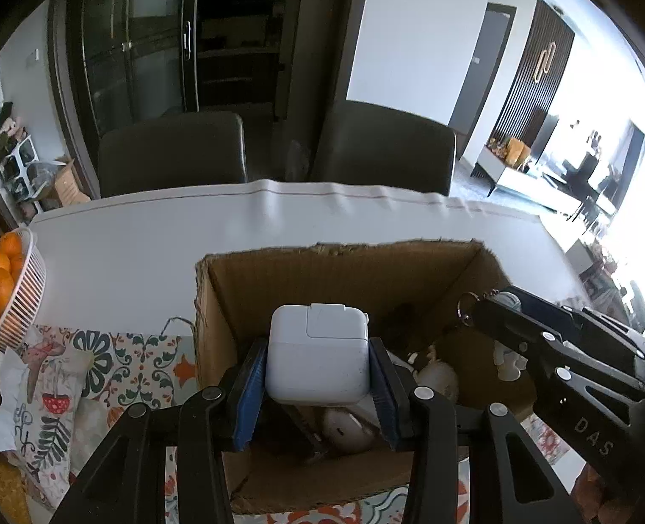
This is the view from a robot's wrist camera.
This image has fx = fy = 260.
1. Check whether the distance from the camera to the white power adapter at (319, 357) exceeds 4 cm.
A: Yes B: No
A
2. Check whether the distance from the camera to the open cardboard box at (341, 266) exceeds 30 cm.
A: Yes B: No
B
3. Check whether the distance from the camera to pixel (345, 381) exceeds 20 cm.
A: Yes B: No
B
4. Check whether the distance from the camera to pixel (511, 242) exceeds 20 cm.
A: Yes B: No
A
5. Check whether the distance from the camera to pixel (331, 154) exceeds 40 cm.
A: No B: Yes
B
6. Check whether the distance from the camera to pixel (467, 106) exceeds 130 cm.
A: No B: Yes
B
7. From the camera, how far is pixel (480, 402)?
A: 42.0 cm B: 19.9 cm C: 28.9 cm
B
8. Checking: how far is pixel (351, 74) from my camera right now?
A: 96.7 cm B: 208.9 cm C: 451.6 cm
A
